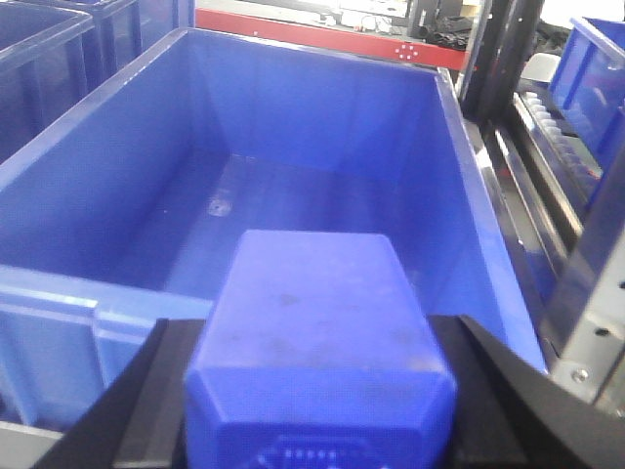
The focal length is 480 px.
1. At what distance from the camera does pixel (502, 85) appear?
Seen from the camera, pixel (502, 85) lies at a depth of 93.1cm.
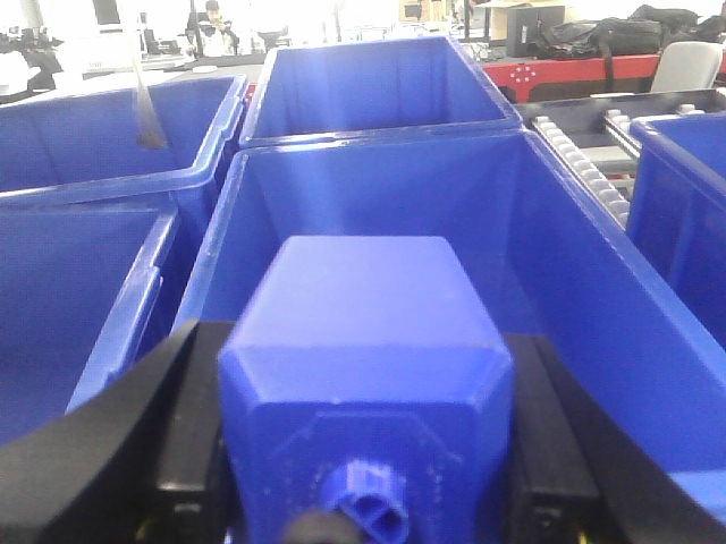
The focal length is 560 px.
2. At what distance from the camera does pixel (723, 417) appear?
Seen from the camera, pixel (723, 417) lies at a depth of 31.2cm.
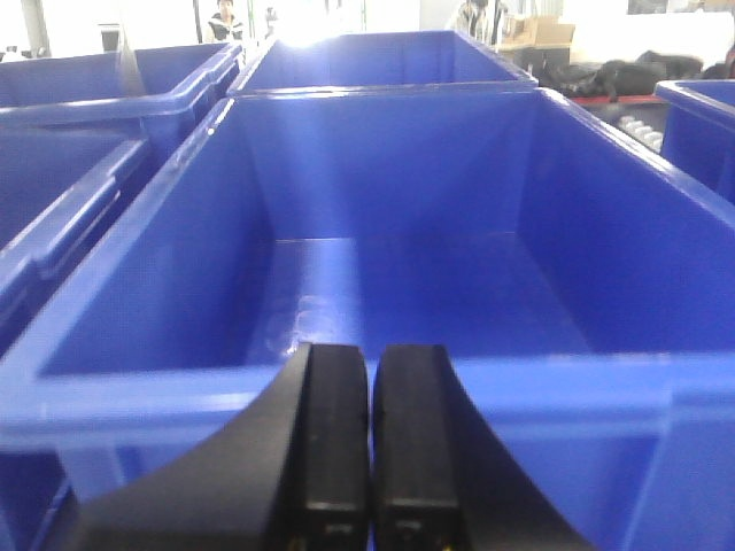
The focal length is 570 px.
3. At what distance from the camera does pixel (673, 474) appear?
Seen from the camera, pixel (673, 474) lies at a depth of 22.4cm.
